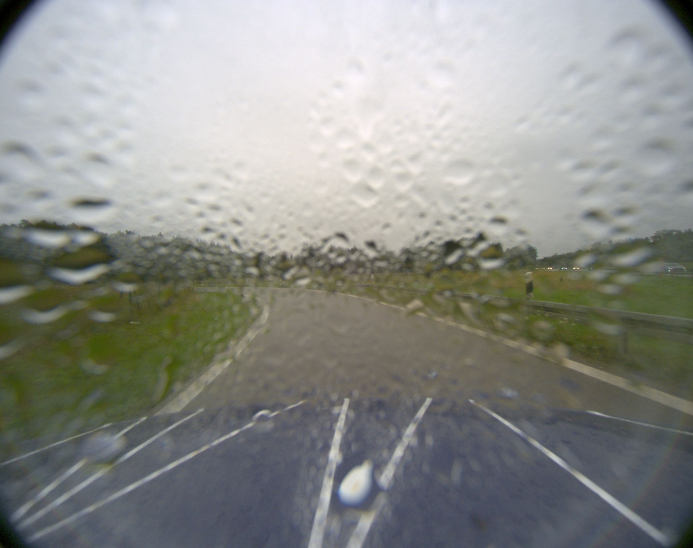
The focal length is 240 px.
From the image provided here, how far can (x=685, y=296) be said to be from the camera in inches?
398

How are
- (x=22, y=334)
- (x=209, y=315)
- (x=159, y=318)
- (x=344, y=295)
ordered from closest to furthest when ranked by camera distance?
(x=22, y=334), (x=159, y=318), (x=209, y=315), (x=344, y=295)

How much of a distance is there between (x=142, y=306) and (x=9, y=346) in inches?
147

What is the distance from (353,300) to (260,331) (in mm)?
6875

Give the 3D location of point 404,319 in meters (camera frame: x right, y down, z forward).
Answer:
(1.87, 1.40, 8.00)

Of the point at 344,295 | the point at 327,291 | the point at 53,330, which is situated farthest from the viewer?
the point at 327,291

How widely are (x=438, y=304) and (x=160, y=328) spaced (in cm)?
1032

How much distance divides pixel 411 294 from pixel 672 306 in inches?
324

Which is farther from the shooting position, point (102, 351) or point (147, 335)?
point (147, 335)

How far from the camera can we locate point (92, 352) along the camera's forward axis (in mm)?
5326

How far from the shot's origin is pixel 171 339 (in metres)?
7.11

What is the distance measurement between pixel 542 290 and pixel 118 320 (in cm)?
1672

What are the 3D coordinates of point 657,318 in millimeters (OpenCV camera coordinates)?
(7564, 1003, 5944)

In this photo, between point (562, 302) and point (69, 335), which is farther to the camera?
point (562, 302)

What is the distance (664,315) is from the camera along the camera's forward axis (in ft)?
20.7

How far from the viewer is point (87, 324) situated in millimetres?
5950

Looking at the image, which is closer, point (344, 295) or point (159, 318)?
point (159, 318)

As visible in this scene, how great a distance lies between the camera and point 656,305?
7.81 meters

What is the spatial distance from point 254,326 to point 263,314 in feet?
8.81

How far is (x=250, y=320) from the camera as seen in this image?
379 inches

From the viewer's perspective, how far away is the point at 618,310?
7151 mm

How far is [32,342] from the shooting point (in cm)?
486

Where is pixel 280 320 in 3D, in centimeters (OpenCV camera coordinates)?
(-258, 168, 934)
